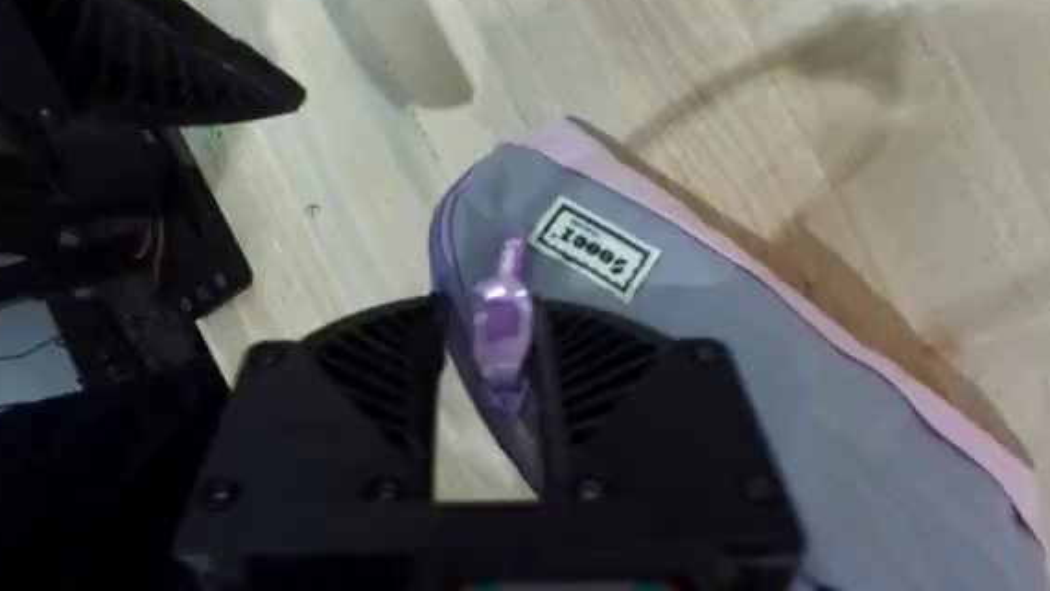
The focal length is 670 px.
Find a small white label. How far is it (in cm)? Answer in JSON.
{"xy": [577, 238], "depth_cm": 22.3}
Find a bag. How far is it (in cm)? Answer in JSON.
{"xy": [912, 492], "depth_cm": 19.1}
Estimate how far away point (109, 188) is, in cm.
36.0
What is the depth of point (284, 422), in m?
0.136
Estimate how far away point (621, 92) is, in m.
0.257
